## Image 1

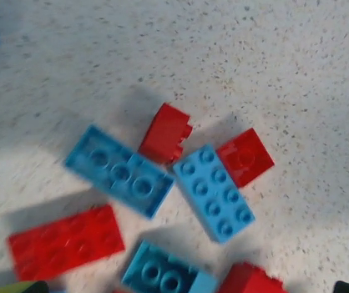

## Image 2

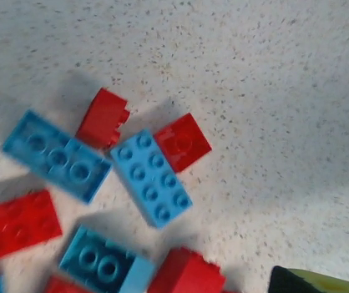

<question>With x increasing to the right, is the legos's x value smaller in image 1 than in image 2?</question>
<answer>no</answer>
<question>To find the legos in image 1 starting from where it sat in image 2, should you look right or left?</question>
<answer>right</answer>
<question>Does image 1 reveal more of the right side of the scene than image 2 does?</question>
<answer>no</answer>
